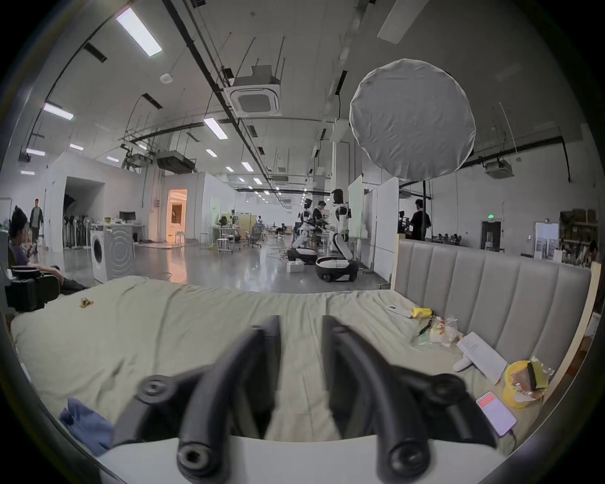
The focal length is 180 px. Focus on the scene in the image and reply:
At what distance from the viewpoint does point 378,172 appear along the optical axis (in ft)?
20.936

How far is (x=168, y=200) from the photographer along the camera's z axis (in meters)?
5.972

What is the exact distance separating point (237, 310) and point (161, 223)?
7752mm

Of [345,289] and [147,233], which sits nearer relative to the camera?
[345,289]

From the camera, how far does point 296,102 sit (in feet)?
15.211

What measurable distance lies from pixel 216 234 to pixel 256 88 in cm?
535.4

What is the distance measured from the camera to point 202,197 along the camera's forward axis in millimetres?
6143

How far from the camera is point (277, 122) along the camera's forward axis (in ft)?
18.906

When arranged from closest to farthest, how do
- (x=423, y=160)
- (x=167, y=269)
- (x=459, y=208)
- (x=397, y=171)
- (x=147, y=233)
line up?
(x=423, y=160) < (x=397, y=171) < (x=167, y=269) < (x=459, y=208) < (x=147, y=233)

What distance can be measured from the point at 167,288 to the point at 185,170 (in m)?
7.187

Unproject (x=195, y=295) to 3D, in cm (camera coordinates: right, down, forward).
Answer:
(-59.4, 29.3, 85.3)

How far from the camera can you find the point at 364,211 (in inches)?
163.38

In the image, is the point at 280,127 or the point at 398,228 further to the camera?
the point at 280,127

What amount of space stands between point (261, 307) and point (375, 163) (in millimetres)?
1193

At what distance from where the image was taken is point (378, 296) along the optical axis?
98.0 cm

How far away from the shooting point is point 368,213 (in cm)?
388.8

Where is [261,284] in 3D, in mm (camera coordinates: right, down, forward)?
(-667, 666, 2775)

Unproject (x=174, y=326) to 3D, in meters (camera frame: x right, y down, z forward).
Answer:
(-0.495, 0.323, 0.526)

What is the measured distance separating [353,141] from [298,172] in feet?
9.598

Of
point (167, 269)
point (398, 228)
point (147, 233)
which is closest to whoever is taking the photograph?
point (398, 228)

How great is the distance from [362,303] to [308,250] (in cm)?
327.6

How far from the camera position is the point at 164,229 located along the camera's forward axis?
5.957 m
